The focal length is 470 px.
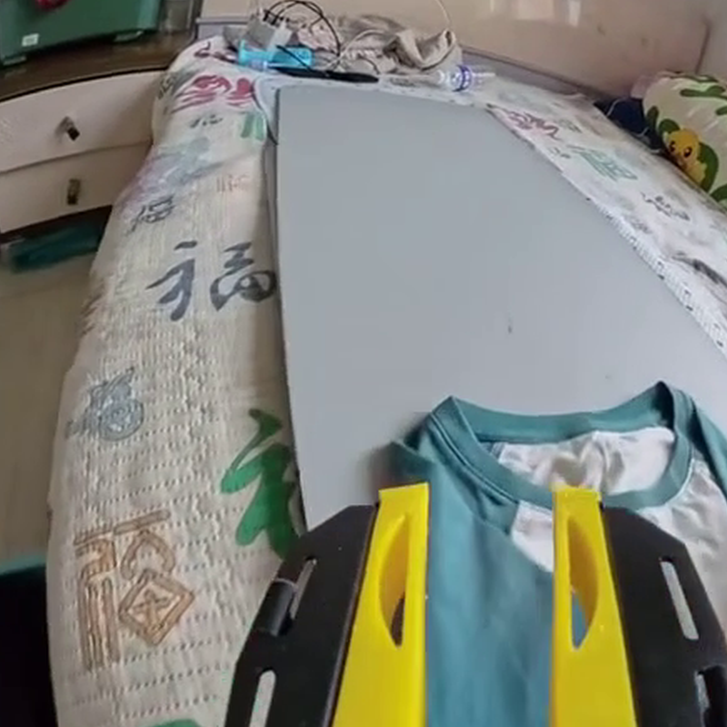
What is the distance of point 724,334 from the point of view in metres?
0.571

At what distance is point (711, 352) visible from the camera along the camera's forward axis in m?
0.521

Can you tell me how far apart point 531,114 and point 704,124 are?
697 millimetres

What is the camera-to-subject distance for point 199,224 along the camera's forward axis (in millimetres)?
594

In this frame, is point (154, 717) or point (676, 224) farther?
point (676, 224)

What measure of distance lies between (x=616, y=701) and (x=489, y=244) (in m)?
0.605

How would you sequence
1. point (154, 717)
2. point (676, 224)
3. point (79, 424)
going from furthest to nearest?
point (676, 224) > point (79, 424) > point (154, 717)

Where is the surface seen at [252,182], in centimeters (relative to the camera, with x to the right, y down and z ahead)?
(-17.1, -26.9, 68.8)

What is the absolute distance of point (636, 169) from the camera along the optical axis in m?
1.210

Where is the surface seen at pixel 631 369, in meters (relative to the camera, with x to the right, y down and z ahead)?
(0.287, -0.004, 0.455)

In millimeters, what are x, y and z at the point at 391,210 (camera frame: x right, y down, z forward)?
(30, -206, 632)

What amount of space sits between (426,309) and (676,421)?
276 mm

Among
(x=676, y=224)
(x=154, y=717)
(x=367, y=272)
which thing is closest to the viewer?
(x=154, y=717)

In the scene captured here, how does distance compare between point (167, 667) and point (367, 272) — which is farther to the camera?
point (367, 272)

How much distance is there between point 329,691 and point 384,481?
0.258 meters

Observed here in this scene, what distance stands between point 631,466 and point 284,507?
278mm

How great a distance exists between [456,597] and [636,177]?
1.313 meters

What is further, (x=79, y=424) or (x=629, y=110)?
(x=629, y=110)

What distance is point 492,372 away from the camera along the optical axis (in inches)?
16.48

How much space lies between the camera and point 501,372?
420 millimetres

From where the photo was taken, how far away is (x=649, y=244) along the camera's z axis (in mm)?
758

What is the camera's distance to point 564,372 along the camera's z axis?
43.3 centimetres

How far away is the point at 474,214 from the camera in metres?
0.670
